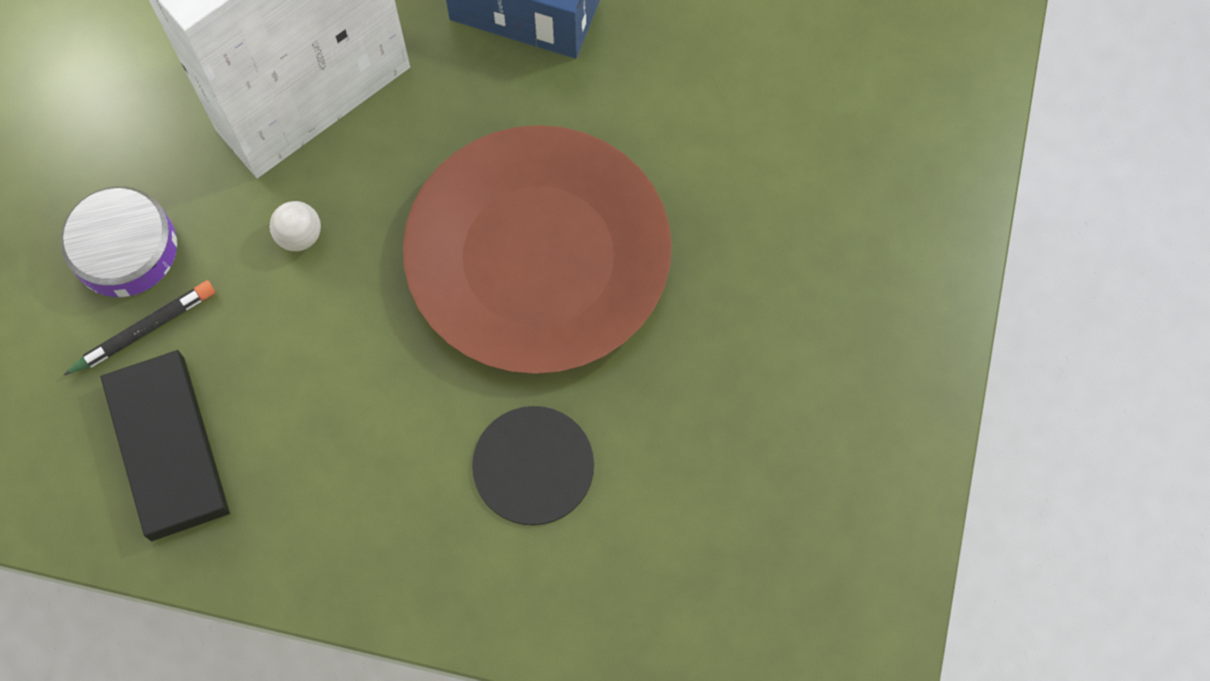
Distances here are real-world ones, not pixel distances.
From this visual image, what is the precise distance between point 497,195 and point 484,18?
157mm

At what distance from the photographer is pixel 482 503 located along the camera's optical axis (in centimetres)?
117.9

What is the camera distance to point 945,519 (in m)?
1.176

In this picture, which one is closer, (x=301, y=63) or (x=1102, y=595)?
(x=301, y=63)

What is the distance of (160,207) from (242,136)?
91 millimetres

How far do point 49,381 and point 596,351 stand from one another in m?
0.430

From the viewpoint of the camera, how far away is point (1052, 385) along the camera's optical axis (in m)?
2.077

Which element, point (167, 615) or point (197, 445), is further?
point (167, 615)

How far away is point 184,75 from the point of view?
1301mm

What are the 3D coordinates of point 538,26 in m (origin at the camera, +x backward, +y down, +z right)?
(-1.277, -0.260, -0.055)

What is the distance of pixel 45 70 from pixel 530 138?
41.8 cm

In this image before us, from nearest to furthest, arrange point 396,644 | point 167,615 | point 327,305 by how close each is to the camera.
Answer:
1. point 396,644
2. point 327,305
3. point 167,615

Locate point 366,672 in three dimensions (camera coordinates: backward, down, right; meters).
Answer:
(-1.949, 0.420, -0.302)

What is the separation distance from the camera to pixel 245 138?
1.208 meters

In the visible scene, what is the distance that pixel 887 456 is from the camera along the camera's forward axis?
119.2 cm

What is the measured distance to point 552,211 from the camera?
125.6 cm

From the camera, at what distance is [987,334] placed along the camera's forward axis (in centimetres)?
122.6
